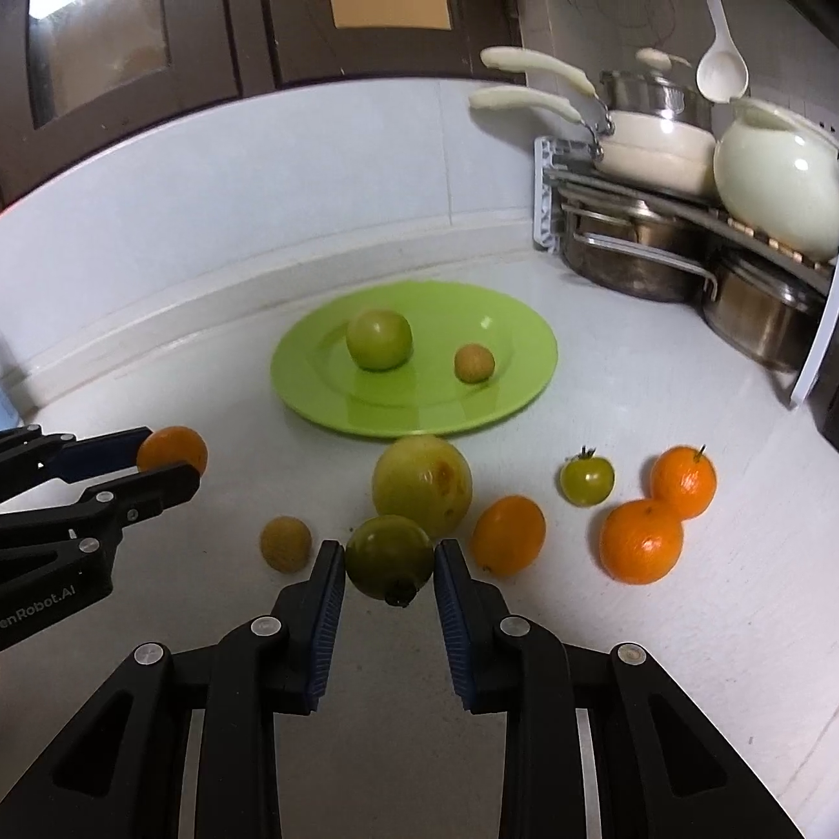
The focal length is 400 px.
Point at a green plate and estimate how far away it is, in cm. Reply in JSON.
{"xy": [421, 397], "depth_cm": 26.7}
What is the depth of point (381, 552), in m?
0.11
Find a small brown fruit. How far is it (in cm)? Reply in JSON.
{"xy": [284, 537], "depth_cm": 17.9}
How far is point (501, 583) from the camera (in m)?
0.17
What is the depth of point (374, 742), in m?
0.13
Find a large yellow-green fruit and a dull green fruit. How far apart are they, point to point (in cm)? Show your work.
Large yellow-green fruit: at (421, 479), depth ≈ 16.7 cm
Dull green fruit: at (388, 557), depth ≈ 11.4 cm
Offset across the image ≈ 2.3 cm
Depth offset = 16.7 - 11.4 = 5.3 cm
Total distance = √(offset across the image² + depth offset²) = √(2.3² + 5.3²) = 5.8 cm
